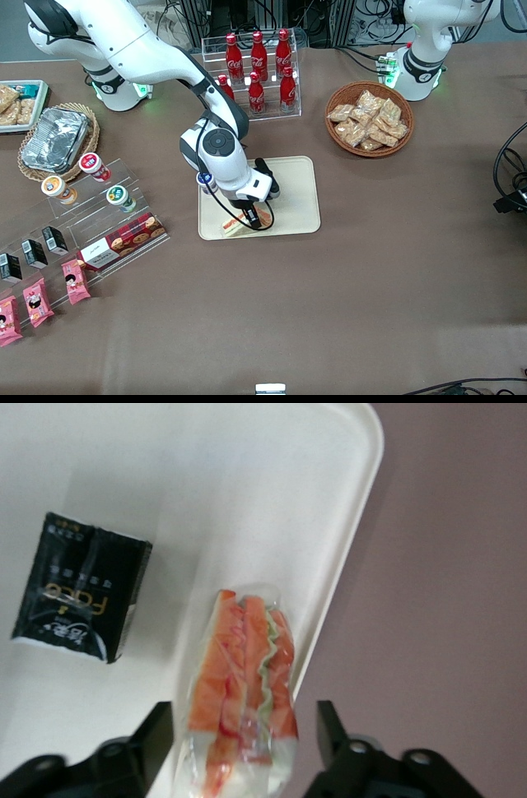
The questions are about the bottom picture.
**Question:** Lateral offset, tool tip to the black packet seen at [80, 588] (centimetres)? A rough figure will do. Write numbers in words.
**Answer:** left nine centimetres

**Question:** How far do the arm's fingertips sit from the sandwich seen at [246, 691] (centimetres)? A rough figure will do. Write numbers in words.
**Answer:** one centimetre

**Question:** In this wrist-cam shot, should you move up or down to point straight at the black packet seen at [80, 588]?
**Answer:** up

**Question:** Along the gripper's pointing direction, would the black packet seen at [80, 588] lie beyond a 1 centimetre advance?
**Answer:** yes

